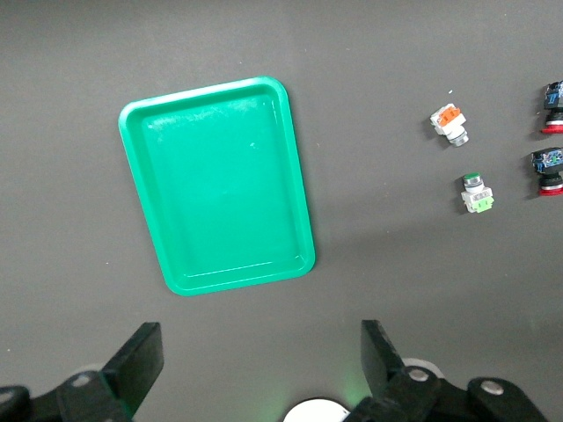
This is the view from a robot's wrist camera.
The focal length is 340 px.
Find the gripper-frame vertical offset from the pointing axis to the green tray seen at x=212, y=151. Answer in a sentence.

The up/down move of the end effector in its own frame that lines it up with the green tray seen at x=212, y=151 is 131 millimetres up.

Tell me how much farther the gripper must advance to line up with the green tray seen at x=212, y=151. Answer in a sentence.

Depth-wise, along the approach, the green tray seen at x=212, y=151 lies in front of the fingers by 411 millimetres.

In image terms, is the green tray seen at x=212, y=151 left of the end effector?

Yep.

